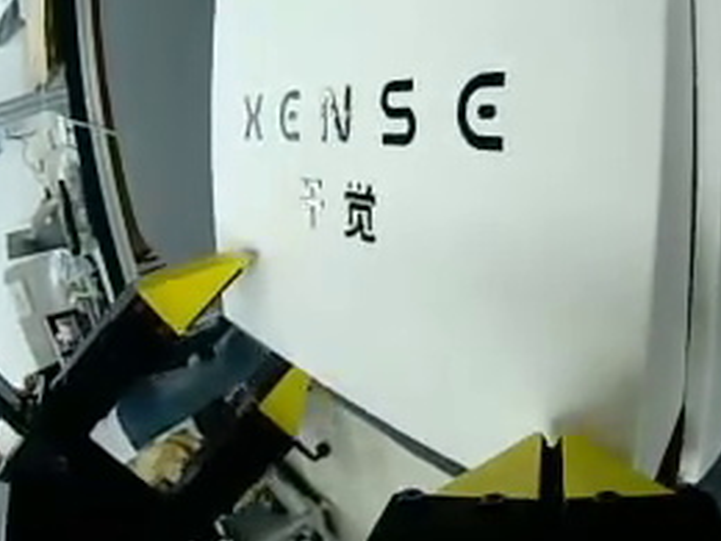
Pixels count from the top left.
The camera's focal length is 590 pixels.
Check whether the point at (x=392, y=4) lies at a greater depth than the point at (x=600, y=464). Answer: yes
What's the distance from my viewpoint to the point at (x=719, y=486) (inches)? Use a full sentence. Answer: From where the picture was taken, the point at (x=719, y=486) is about 5.9 inches away.
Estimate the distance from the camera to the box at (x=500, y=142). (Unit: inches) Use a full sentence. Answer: The box at (x=500, y=142) appears at a camera distance of 4.0 inches.
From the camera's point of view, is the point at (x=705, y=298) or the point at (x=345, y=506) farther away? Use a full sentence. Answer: Between the point at (x=345, y=506) and the point at (x=705, y=298), the object deeper in the scene is the point at (x=345, y=506).
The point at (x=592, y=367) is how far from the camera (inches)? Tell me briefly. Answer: The point at (x=592, y=367) is at a depth of 3.8 inches.
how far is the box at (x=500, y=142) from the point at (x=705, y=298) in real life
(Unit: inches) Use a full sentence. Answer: The 3D distance between the point at (x=705, y=298) and the box at (x=500, y=142) comes to 1.8 inches.
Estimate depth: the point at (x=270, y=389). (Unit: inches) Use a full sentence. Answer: Relative to the camera, the point at (x=270, y=389) sits at a depth of 8.8 inches.
